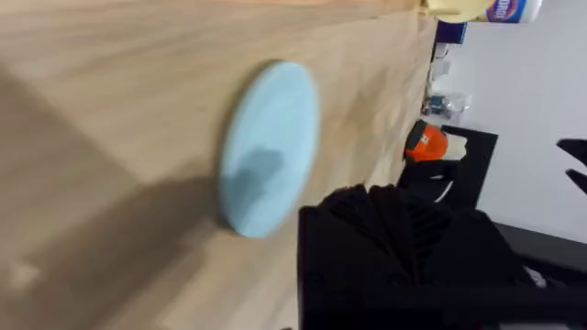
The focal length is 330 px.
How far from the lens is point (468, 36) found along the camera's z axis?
2280 millimetres

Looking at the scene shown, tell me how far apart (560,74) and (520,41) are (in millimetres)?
321

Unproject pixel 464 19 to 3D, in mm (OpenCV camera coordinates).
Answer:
(320, -274, 616)

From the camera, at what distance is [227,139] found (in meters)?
0.176

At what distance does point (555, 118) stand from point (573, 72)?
0.956 feet

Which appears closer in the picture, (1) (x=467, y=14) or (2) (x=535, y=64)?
(1) (x=467, y=14)

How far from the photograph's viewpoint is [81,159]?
11.0cm

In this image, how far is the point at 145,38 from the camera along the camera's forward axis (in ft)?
0.387

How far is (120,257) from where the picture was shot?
13.6 cm

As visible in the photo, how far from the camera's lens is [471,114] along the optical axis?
242.4 centimetres

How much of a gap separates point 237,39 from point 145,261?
0.113 metres

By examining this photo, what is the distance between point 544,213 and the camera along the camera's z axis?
7.821 ft

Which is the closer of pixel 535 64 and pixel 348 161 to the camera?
pixel 348 161

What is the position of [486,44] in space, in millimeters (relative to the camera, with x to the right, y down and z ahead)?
(1315, -833, 2243)

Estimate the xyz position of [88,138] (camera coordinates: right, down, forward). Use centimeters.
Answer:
(-6.7, -1.0, 11.0)

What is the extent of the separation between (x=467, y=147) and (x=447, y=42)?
73.5 cm

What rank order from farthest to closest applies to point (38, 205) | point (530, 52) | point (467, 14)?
point (530, 52), point (467, 14), point (38, 205)

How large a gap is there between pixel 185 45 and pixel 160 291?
115mm

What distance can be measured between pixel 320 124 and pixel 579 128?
8.567ft

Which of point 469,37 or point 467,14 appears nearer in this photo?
point 467,14

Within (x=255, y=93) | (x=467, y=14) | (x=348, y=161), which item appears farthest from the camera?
(x=467, y=14)

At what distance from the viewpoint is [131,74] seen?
0.117m

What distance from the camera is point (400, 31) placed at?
1.684 feet
